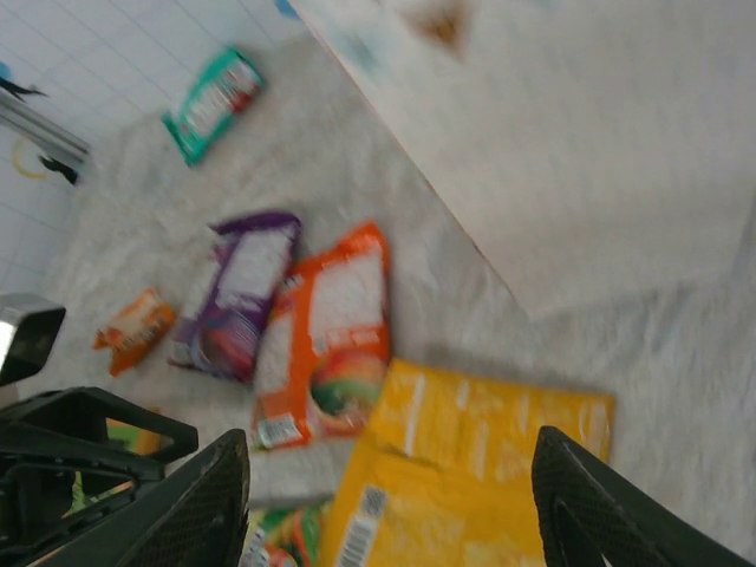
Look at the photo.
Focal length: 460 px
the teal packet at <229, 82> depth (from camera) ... 0.570 metres.
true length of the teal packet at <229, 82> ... 0.142 metres.
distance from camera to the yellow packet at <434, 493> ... 0.249 metres.
